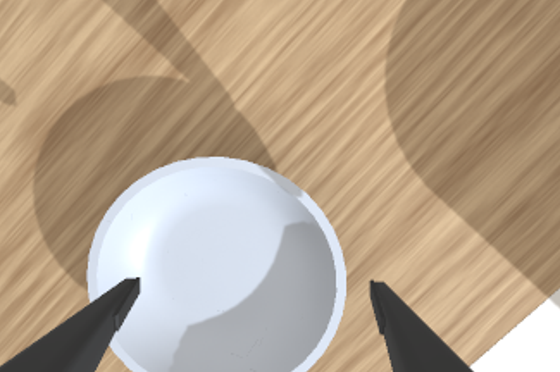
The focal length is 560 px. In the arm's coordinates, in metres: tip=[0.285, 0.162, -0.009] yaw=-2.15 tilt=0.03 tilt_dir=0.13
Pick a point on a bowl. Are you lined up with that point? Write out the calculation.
Bowl: pixel (219, 279)
Going straight down, the gripper lands at: (264, 242)
Gap right in the picture: about -0.015 m
Gap up in the picture: about -0.013 m
Picture right, in the arm's axes = (cos(yaw), sin(yaw)) = (cos(-2.15), sin(-2.15)) = (-0.547, -0.837)
Picture up, in the arm's axes = (-sin(yaw), cos(yaw)) = (0.837, -0.547)
Move = gap right * picture right + gap up * picture up = -0.015 * (-0.547, -0.837) + (-0.013) * (0.837, -0.547) = (-0.003, 0.020) m
Target = tip + move = (0.285, 0.162) + (-0.003, 0.020) = (0.282, 0.182) m
Length of the move = sqrt((-0.003)^2 + 0.020^2) = 0.02022 m
Lined up (within 0.02 m)? 0.02022 >= 0.02, so no
